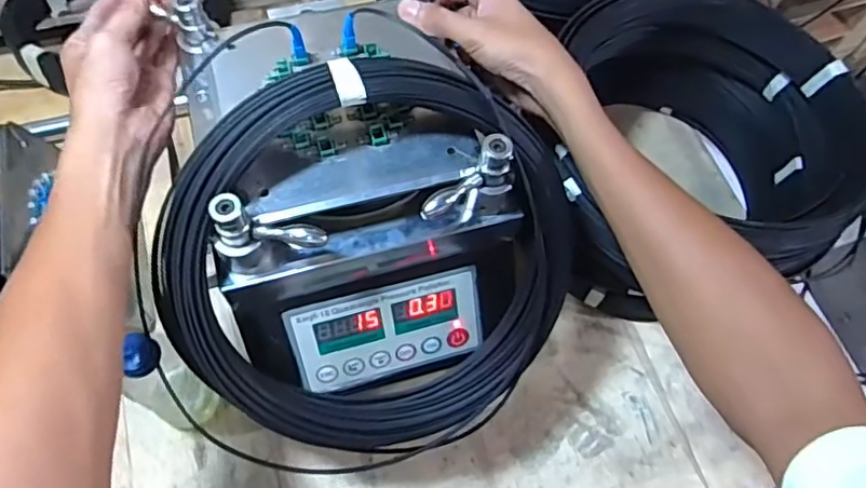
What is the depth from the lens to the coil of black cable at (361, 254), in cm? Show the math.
Opposite edges: (152, 254), (573, 254)
Physical size across the view ≈ 30.3 cm
Apparent size = 573 − 152 = 421 px
Focal length ≈ 630 px
Depth = focal length × physical size ÷ apparent size = 630 × 30.3 ÷ 421 = 45.3 cm
